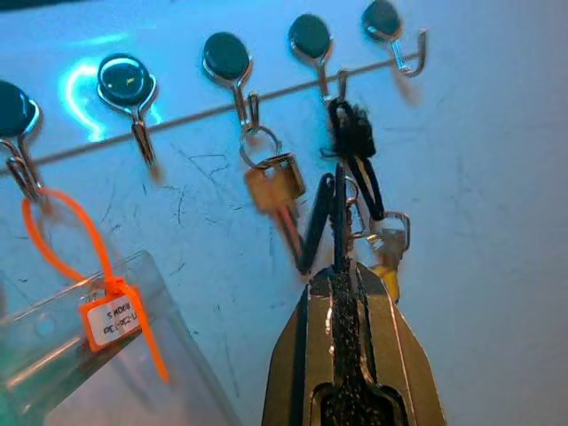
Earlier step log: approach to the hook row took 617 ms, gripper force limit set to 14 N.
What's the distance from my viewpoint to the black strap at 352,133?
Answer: Approximately 6.4 inches.
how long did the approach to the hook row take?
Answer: 617 ms
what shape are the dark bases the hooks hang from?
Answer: They're round, like small discs.
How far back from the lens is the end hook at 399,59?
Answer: Approximately 7.2 inches.
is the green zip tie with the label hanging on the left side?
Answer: The zip tie with the label is on the left, but it's orange, not green.
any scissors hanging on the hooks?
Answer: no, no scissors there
